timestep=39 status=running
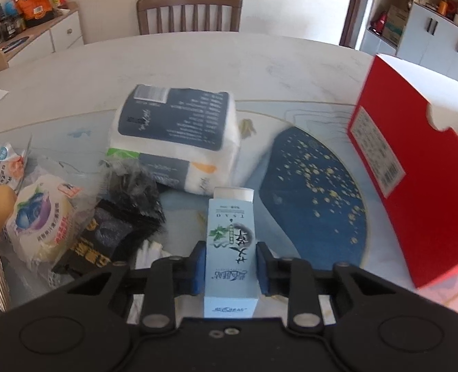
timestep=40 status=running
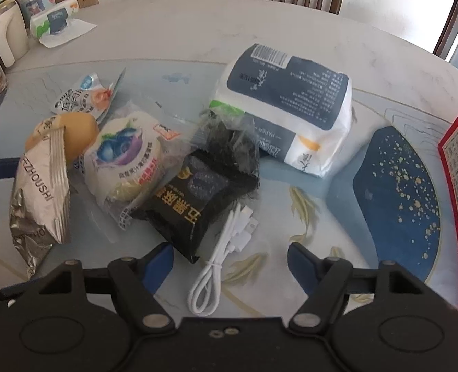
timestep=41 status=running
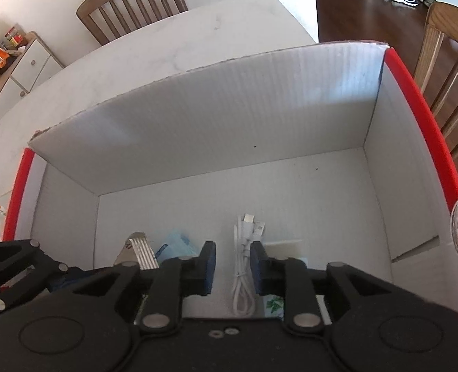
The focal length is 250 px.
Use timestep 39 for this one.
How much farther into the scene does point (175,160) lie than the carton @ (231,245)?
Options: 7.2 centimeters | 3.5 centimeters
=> 7.2 centimeters
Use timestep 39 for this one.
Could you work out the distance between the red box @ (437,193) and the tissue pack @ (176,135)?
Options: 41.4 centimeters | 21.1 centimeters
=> 21.1 centimeters
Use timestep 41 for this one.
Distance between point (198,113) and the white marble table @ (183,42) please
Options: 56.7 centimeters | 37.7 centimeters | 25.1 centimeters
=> 25.1 centimeters
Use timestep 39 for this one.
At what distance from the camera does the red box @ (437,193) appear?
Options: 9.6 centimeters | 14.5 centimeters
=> 14.5 centimeters
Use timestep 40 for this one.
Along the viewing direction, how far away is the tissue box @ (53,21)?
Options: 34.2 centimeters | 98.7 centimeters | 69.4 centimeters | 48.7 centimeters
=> 34.2 centimeters
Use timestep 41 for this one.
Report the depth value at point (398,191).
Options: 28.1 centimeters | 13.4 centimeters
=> 13.4 centimeters
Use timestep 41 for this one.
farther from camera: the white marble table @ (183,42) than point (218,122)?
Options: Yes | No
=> Yes
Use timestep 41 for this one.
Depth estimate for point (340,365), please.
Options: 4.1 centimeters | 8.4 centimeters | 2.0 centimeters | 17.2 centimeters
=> 4.1 centimeters
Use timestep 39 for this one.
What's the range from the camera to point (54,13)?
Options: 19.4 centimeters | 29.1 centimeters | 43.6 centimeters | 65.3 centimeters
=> 65.3 centimeters
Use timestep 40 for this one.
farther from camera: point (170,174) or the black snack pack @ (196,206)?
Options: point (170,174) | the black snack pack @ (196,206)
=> point (170,174)
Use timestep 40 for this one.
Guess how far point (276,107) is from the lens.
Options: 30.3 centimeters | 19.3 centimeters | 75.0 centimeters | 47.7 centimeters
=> 19.3 centimeters
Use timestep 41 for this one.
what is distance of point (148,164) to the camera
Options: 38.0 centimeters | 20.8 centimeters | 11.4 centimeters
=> 20.8 centimeters
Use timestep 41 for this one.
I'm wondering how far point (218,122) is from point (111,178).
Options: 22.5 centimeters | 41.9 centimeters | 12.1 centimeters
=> 12.1 centimeters
